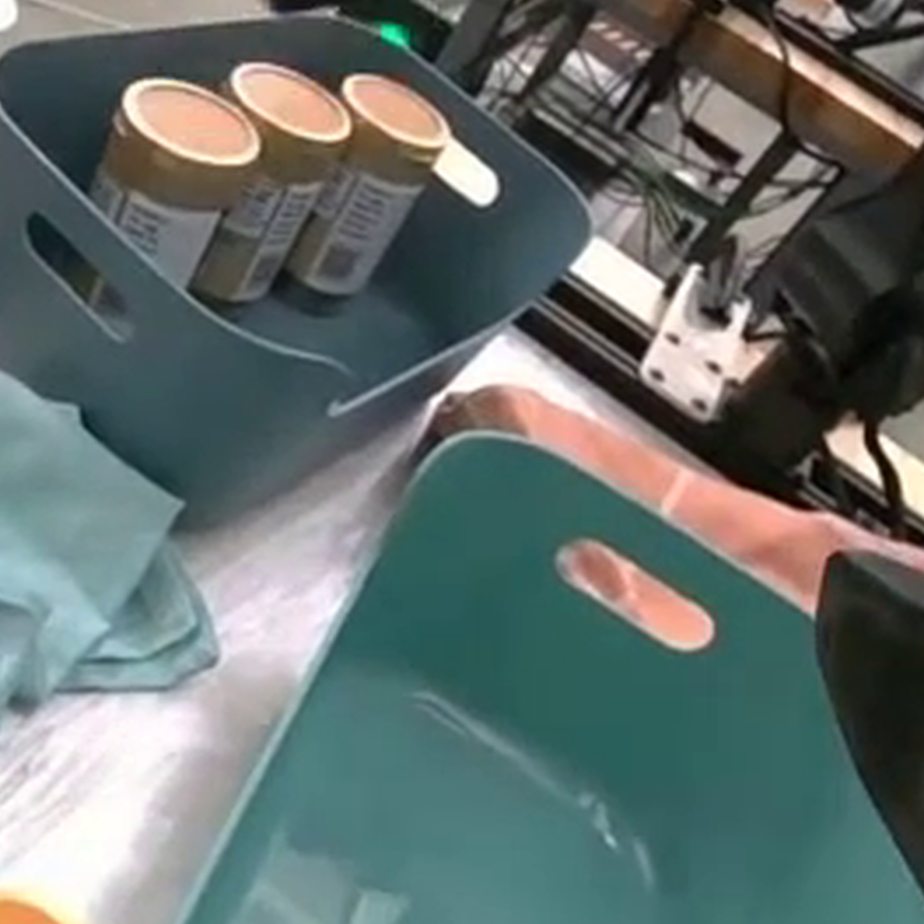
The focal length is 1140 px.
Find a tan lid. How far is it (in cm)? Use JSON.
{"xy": [194, 124], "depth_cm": 45.5}
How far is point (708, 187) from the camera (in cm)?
277.6
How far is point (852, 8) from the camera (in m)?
1.542
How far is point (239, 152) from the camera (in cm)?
45.4
